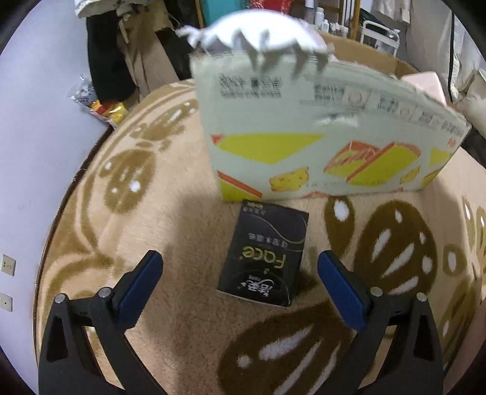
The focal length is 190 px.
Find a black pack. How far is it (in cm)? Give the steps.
Position in the image: (264, 255)
Edges: (230, 244), (301, 261)
Size in pixels = sqrt((301 - 230)^2 + (261 - 244)^2) = 73 px
Real size ≈ 4.6 cm
Distance = focal length * real size / size in pixels = 190 * 4.6 / 73 = 12.0 cm
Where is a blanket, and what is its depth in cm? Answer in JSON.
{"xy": [170, 219], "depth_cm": 15.1}
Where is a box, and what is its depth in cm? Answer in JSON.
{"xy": [319, 137], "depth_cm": 9.1}
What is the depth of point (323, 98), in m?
0.07
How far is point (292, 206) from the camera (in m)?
0.15
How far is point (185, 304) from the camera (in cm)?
11.8
